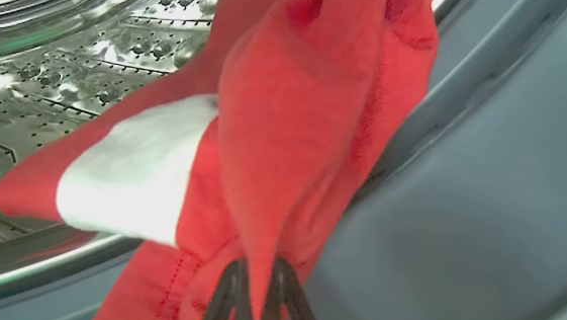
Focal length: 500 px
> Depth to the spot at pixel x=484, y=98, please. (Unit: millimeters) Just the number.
152
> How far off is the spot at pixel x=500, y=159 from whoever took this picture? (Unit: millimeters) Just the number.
142
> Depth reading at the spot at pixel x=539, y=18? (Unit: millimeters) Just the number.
144
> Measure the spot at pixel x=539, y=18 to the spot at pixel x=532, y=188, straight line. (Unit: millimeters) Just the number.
50
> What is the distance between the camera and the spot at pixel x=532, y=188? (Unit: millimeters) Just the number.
134
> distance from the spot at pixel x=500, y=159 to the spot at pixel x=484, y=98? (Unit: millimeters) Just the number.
21
